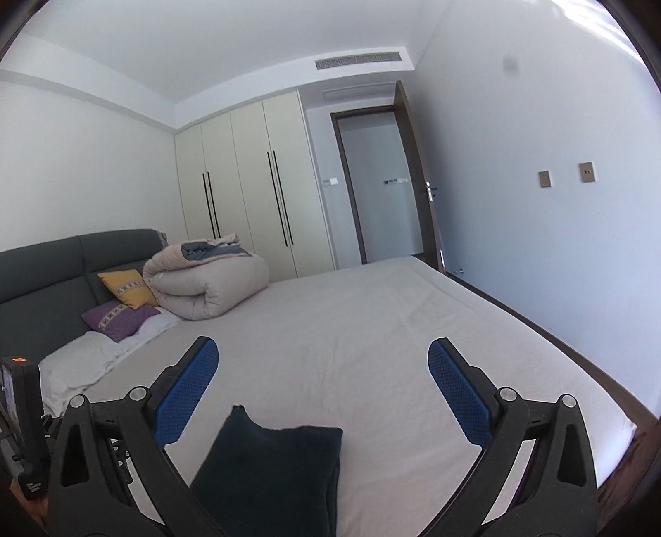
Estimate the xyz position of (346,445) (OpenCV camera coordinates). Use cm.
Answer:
(2.2, 29.8, 34.9)

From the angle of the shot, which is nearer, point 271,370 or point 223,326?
point 271,370

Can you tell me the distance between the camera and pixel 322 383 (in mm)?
551

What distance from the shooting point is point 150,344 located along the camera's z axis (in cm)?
86.3

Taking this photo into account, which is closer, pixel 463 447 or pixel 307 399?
pixel 463 447

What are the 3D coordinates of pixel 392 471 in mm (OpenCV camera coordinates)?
(88, 304, 280)

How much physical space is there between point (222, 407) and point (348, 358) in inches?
13.79

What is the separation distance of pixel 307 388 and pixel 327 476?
27.1 centimetres

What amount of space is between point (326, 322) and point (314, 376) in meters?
0.332

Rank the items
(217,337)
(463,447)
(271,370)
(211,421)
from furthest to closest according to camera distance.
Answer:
(217,337) > (271,370) > (211,421) > (463,447)

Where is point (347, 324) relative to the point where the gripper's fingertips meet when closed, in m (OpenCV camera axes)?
(0.048, 0.161, 0.736)

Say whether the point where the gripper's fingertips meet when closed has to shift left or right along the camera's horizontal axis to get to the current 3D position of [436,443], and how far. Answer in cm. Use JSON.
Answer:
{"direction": "right", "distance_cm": 16.5}

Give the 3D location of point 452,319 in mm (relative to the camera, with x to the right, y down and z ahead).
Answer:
(374, 163, 721)

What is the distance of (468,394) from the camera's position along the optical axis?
0.244 feet

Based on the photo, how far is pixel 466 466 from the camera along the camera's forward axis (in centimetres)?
24.0

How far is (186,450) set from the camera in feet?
1.107

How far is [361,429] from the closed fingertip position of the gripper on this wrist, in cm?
36.2

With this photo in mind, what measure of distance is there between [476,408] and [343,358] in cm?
61.5

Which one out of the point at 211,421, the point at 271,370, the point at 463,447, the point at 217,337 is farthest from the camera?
the point at 217,337

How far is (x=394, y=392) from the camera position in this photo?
0.470m

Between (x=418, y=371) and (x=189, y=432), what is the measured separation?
1.736 ft

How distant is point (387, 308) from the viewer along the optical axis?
3.099 feet

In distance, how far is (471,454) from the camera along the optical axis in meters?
0.259

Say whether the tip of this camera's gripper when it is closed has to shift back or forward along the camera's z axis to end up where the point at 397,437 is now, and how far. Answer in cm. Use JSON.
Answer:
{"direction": "forward", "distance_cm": 21.9}

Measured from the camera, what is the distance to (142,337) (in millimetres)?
926

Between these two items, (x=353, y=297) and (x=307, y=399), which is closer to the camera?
(x=307, y=399)

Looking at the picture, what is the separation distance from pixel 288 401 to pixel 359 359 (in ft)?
0.719
